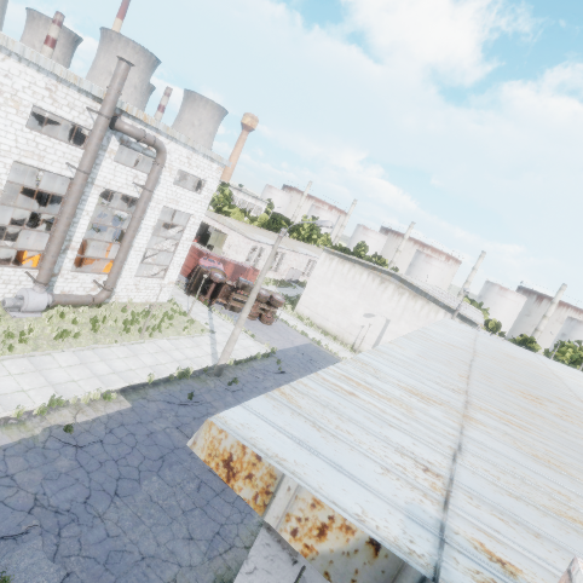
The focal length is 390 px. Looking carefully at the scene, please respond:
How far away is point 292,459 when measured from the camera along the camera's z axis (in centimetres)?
277

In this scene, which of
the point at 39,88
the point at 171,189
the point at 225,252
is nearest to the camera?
the point at 39,88

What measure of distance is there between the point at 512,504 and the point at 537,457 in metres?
1.74

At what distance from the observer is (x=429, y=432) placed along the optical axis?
425cm

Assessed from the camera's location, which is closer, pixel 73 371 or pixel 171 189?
pixel 73 371

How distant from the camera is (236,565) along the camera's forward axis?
11.9 metres

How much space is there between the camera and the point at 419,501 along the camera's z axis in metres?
2.89

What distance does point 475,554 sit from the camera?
8.41 ft

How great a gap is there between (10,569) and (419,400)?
10.1 m

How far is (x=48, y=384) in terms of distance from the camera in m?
14.9

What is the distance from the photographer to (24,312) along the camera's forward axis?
60.3ft

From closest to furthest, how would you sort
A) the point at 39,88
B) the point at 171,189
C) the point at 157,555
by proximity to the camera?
the point at 157,555
the point at 39,88
the point at 171,189

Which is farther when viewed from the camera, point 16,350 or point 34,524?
point 16,350

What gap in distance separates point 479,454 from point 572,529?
0.91 metres

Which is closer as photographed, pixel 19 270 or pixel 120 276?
pixel 19 270

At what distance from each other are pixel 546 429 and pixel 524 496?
10.2 feet

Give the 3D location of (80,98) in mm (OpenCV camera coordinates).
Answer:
(-9746, -8914, 16738)

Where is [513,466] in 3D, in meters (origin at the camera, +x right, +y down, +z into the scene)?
(2.26, 1.76, 4.23)

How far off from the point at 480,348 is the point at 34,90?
786 inches

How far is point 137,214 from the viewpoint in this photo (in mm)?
21207

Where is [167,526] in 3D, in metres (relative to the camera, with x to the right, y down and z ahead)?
(-3.71, 6.91, 11.88)

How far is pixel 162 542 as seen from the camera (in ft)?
37.3

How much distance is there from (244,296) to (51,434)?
73.0 ft
